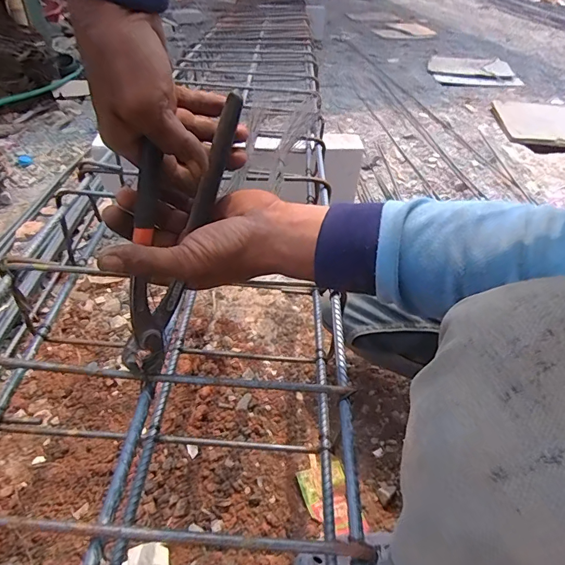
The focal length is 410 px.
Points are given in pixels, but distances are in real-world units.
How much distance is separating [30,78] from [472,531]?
2.07 meters

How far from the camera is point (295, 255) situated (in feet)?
0.93

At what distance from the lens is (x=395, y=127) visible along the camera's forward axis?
4.980 ft

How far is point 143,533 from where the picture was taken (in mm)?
243

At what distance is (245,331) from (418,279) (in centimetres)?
51.0

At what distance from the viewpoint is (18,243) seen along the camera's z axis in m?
0.93

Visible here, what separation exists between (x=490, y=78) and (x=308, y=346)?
1.96m

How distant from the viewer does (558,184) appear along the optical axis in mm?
1180

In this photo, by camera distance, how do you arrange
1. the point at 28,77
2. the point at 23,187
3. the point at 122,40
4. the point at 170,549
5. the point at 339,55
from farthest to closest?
the point at 339,55 → the point at 28,77 → the point at 23,187 → the point at 170,549 → the point at 122,40

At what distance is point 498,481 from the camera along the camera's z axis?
0.13 metres

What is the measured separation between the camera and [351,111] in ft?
5.34

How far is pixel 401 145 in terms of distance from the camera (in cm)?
138.7

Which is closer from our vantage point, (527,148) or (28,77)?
(527,148)

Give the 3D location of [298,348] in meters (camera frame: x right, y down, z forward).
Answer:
(0.028, 0.118, 0.721)

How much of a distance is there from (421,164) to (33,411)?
119.4cm

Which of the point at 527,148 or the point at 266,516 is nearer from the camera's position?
the point at 266,516

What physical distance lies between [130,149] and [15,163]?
1.21m

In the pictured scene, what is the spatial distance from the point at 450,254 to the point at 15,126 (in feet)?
5.73

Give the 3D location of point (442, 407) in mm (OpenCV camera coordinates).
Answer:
(62, 48, 157)

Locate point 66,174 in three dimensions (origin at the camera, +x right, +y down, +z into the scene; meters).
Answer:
(-0.639, -0.321, 1.203)

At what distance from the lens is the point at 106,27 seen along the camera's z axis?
230mm

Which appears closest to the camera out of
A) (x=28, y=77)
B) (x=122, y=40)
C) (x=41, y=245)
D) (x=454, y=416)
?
(x=454, y=416)

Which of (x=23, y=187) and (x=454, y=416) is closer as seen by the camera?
(x=454, y=416)
